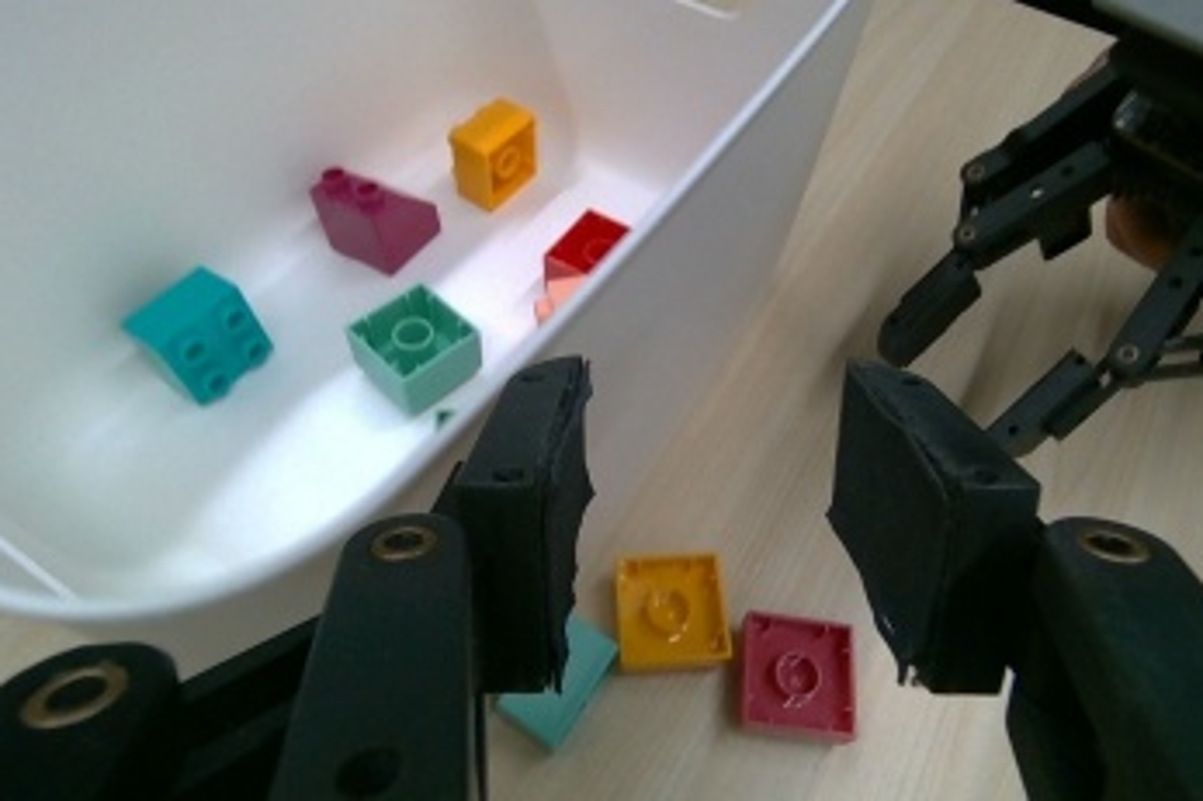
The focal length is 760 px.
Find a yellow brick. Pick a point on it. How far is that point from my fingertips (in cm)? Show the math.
Where the fingertips would meet: pixel (715, 435), depth ≈ 11.4 cm
Yellow brick: pixel (670, 608), depth ≈ 22.5 cm
Forward = object depth − fingertip depth = 22.5 − 11.4 = 11.1 cm
Right of the fingertips ≈ -0.4 cm
Down from the fingertips ≈ 5.9 cm
Distance = √(forward² + right² + down²) = √(11.1² + (-0.4)² + 5.9²) = 12.6 cm
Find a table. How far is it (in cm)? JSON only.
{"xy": [958, 74], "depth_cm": 41.9}
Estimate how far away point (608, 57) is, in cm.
30.3
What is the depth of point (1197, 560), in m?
0.259
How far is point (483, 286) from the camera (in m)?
0.295
